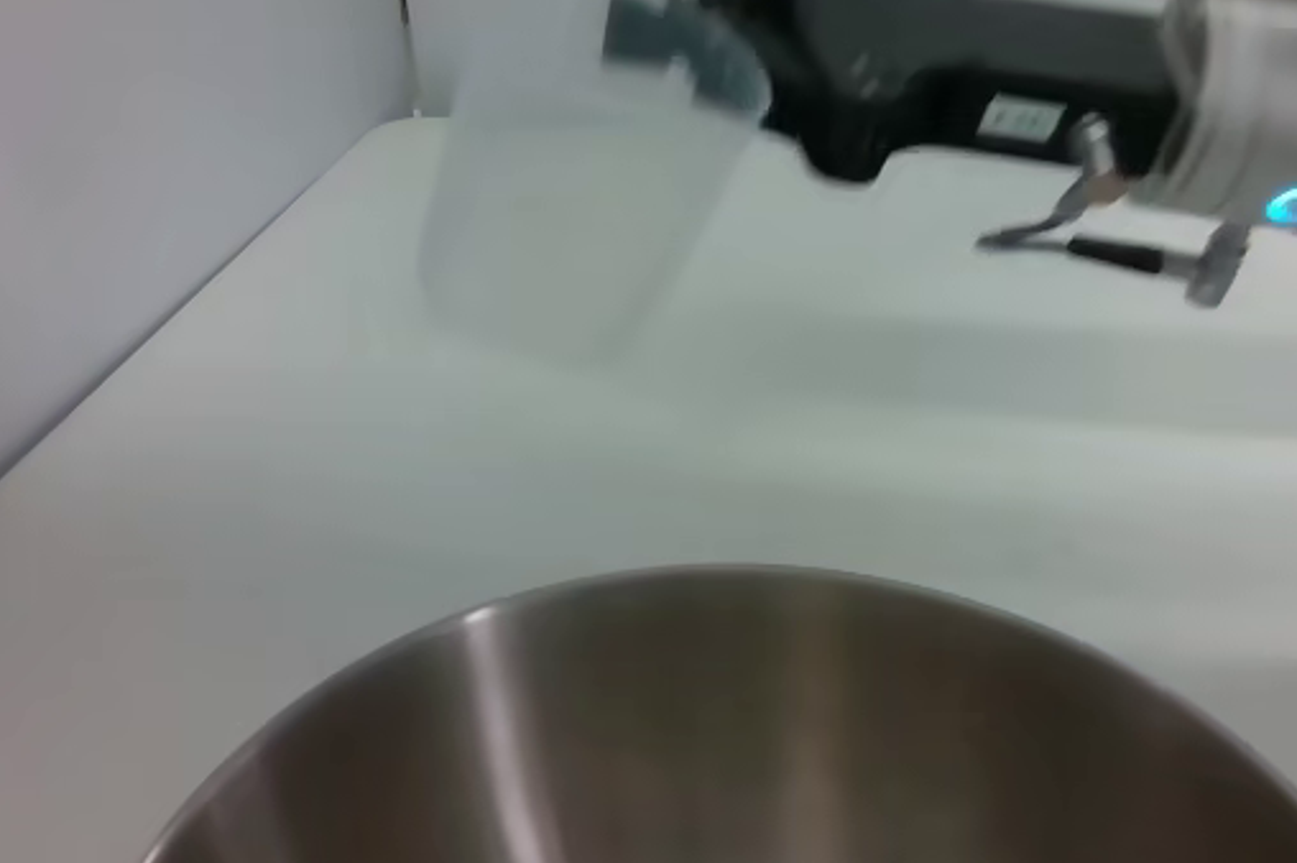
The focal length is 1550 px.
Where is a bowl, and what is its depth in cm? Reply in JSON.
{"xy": [588, 780], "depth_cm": 35.0}
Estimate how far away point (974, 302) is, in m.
0.624
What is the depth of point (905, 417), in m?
0.555
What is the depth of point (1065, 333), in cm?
59.9
